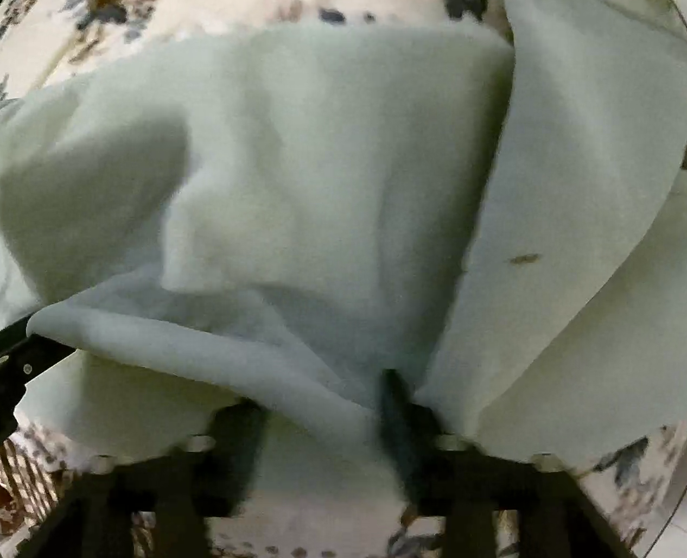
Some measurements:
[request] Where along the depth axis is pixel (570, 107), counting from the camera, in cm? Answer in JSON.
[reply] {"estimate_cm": 6.7}
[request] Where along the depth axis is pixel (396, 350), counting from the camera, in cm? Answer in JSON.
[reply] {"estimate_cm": 10.3}
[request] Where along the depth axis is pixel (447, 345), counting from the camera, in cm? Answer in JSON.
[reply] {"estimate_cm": 9.3}
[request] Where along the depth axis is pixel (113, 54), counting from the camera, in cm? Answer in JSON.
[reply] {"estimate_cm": 7.8}
